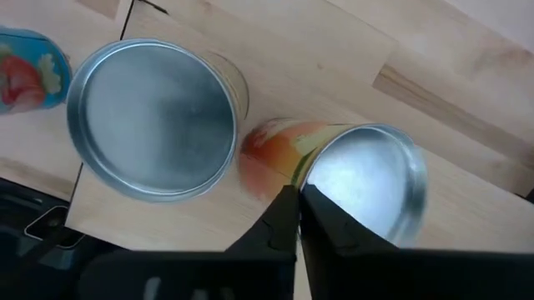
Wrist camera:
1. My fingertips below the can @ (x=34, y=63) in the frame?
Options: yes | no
yes
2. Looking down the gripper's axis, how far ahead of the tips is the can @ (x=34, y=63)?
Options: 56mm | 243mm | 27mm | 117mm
117mm
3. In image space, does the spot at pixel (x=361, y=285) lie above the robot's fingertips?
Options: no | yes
no
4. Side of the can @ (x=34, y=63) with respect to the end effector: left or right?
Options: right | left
left
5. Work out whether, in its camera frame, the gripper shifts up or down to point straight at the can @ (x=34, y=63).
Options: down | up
up
